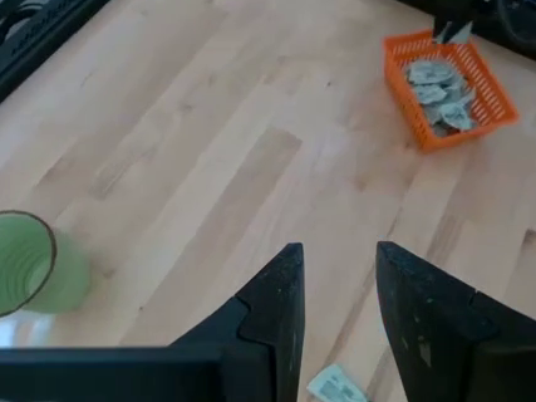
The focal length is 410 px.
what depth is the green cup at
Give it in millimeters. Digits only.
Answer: 386
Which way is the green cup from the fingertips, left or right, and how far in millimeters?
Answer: left: 284
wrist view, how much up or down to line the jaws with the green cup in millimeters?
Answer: down: 153
